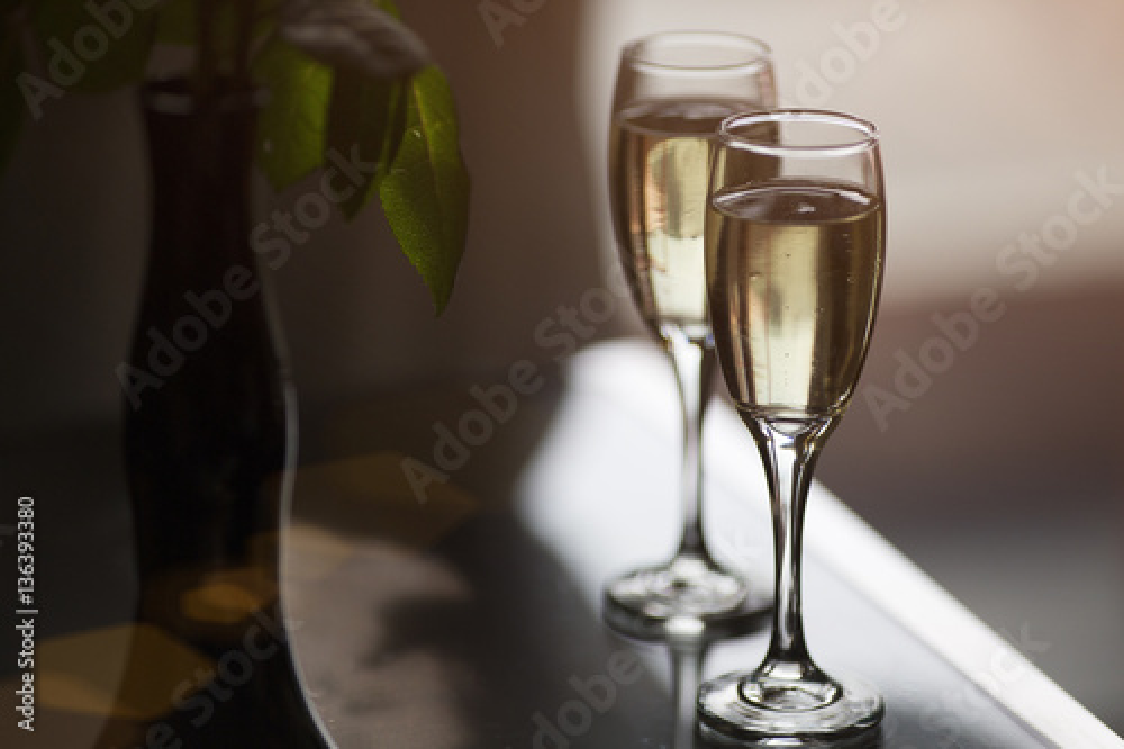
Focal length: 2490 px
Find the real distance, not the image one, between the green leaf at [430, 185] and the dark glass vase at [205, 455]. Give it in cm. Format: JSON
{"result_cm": 13.4}
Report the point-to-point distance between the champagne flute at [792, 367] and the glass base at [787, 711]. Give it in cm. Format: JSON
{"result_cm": 11.7}
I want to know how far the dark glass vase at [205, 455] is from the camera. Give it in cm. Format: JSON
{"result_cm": 83.7}
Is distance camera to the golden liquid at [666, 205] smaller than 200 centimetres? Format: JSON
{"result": true}
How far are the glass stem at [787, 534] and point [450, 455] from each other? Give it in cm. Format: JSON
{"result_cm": 22.6}
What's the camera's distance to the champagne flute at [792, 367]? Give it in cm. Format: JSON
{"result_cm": 77.7}
